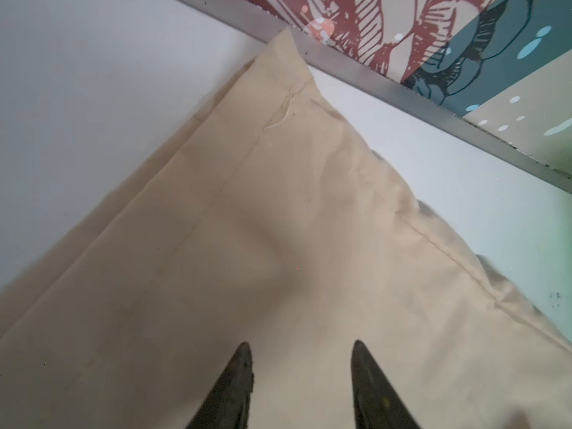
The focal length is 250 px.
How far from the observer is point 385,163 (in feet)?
0.47

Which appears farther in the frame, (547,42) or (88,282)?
(547,42)

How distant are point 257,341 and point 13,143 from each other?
105mm

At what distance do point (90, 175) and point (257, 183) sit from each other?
6.0 centimetres

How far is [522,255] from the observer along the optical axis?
222 millimetres

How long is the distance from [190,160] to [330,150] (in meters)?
0.07

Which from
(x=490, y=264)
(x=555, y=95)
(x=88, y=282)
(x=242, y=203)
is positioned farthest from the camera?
(x=555, y=95)

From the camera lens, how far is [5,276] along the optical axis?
8.0cm

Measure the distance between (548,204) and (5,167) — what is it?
16.59 inches

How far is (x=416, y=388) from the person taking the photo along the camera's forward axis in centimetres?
13.7

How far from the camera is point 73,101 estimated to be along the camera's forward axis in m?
0.09

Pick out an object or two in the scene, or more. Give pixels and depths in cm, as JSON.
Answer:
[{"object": "beige cloth", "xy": [254, 223], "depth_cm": 11.3}]

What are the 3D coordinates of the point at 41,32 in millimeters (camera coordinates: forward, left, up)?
(91, 85, 59)

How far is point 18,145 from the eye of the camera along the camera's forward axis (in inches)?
3.35

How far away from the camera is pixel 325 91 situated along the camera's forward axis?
14.2cm

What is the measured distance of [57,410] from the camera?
8.1cm

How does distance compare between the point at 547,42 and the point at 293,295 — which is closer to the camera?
the point at 293,295

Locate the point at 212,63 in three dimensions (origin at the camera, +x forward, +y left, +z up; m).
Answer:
(0.116, 0.033, 0.065)
